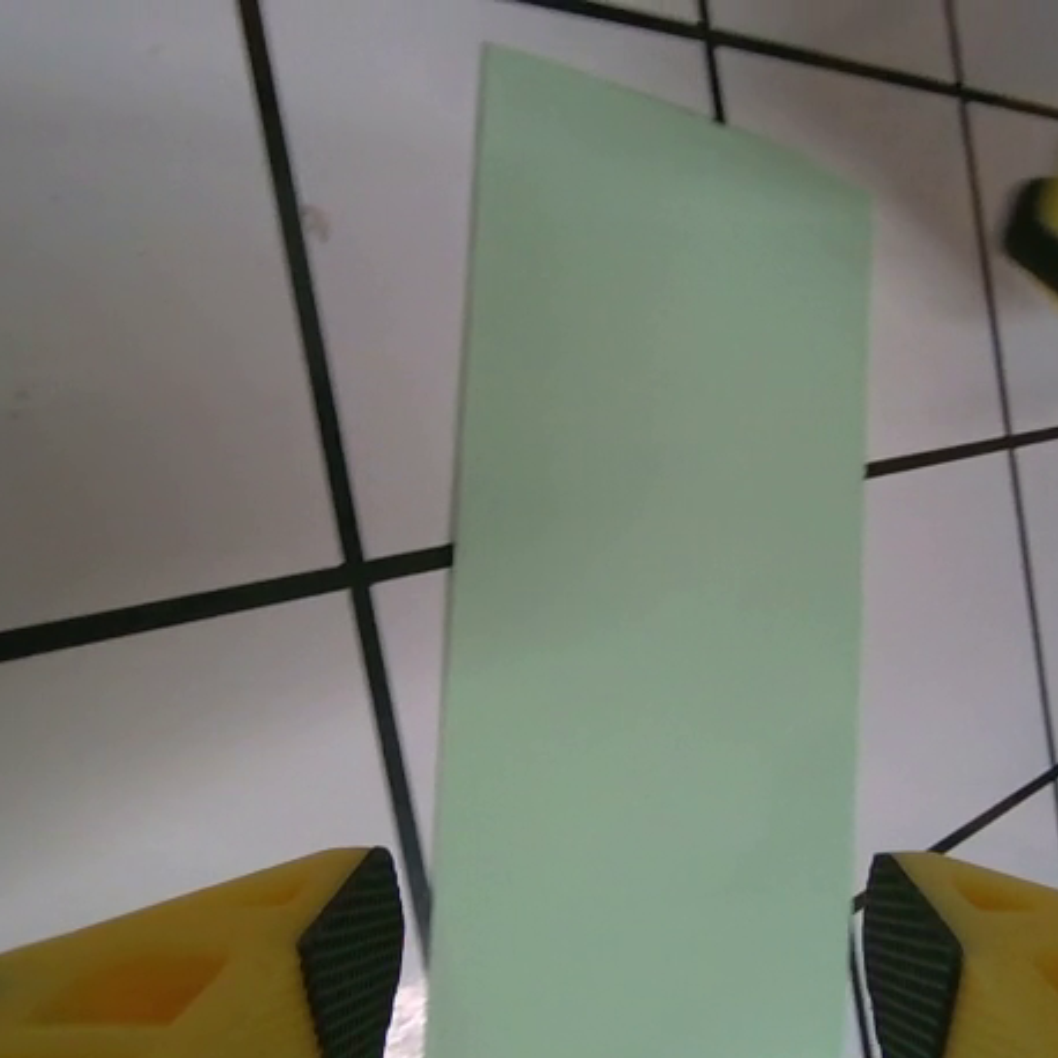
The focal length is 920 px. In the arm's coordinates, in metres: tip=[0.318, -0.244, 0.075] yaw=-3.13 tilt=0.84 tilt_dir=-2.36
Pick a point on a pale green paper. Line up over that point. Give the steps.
Pale green paper: at (647, 867)
Where the gripper would land: (370, 800)
Offset right in the picture ~ 0.057 m
Offset up in the picture ~ -0.019 m
Picture right, in the arm's axes = (cos(yaw), sin(yaw)) = (cos(-3.13), sin(-3.13)) = (-1.000, -0.012)
Picture up, in the arm's axes = (-sin(yaw), cos(yaw)) = (0.012, -1.000)
Move = offset right * picture right + offset up * picture up = 0.057 * (-1.000, -0.012) + (-0.019) * (0.012, -1.000) = (-0.057, 0.018) m
Goal = tip + move = (0.318, -0.244) + (-0.057, 0.018) = (0.261, -0.226) m
Distance to move = sqrt((-0.057)**2 + 0.018**2) = 0.060 m
Lined up to begin with (within 0.02 m)? 0.060 >= 0.02, so no
